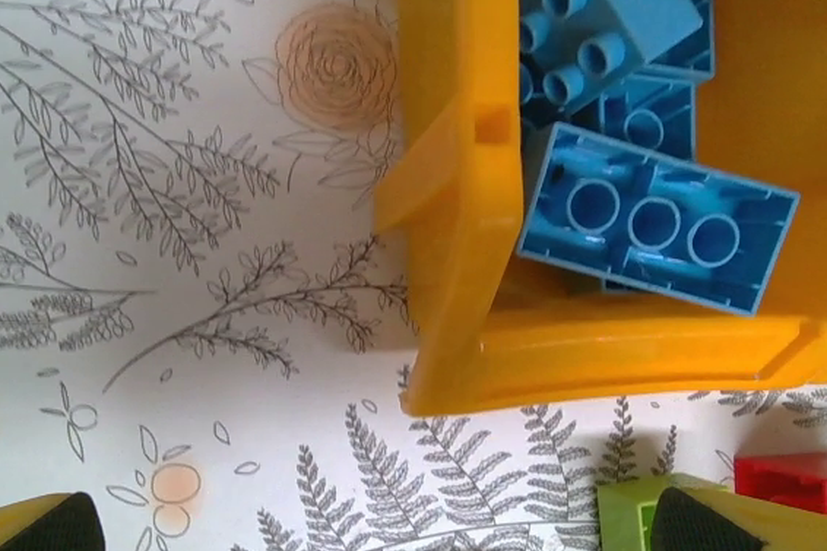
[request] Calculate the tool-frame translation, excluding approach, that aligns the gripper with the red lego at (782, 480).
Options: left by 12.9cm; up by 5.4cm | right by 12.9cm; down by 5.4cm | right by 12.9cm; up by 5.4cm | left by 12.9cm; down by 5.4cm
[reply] right by 12.9cm; down by 5.4cm
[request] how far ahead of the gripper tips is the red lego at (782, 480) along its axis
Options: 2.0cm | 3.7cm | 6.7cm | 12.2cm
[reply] 6.7cm
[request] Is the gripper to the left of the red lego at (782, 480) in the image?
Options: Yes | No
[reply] Yes
